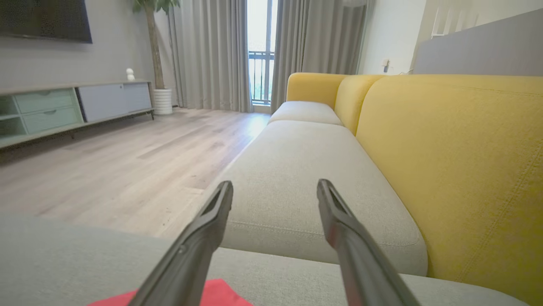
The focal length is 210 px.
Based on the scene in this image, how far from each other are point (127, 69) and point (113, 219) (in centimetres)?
234.2

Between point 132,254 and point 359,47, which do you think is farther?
point 359,47

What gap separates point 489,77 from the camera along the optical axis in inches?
18.59

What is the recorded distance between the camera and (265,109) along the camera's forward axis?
355.1cm

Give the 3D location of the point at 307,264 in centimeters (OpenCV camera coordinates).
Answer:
(6.0, 15.9, 35.3)

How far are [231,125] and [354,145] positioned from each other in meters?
1.989

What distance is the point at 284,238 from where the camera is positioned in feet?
1.498

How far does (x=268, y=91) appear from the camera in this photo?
11.704 feet

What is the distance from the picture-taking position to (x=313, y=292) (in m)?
0.287

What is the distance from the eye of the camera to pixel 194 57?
336.3cm

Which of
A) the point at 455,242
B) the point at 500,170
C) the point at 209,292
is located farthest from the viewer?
the point at 455,242

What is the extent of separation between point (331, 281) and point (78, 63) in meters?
2.973

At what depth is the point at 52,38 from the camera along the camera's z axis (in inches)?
67.20

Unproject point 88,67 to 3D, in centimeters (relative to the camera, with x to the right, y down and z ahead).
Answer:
(-196.1, -109.3, 214.4)

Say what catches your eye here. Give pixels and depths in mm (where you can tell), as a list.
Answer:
- bright window (260, 51)
- white plant pot (162, 101): 2906 mm
- pale wooden floor (127, 161): 1534 mm
- low cabinet (63, 110): 1673 mm

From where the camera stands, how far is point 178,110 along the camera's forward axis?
344.2 cm

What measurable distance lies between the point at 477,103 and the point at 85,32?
3.021m

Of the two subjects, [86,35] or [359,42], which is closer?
[86,35]
